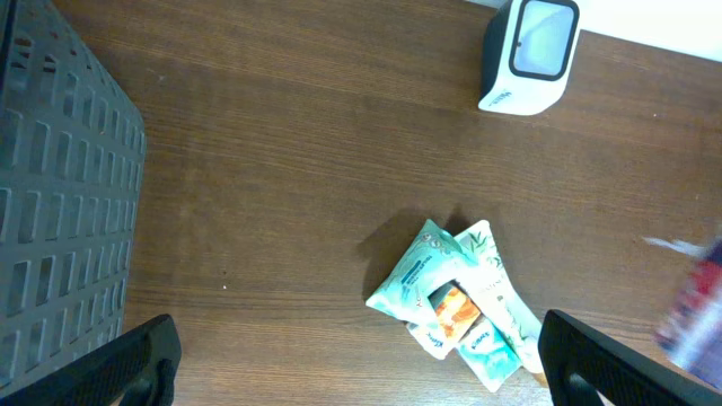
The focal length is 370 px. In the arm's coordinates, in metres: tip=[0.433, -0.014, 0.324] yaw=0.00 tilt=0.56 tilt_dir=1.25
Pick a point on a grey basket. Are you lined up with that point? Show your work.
Grey basket: at (71, 122)
Spot straight below the gripper: (305, 253)
Gap right in the picture ≈ -0.152 m
Gap up in the picture ≈ 0.091 m
Picture right, in the arm's axes = (cos(yaw), sin(yaw)) = (cos(0.00), sin(0.00)) = (1.000, 0.000)
Picture up, in the arm's axes = (-sin(yaw), cos(yaw)) = (0.000, 1.000)
Move = gap right · picture right + gap up · picture up = -0.152 · (1.000, 0.000) + 0.091 · (0.000, 1.000) = (-0.152, 0.091) m
Target = tip + move = (0.433, -0.014) + (-0.152, 0.091) = (0.281, 0.077) m
Length of the move = √((-0.152)² + 0.091²) = 0.177 m
Lined up (within 0.02 m)? 0.177 ≥ 0.02, so no
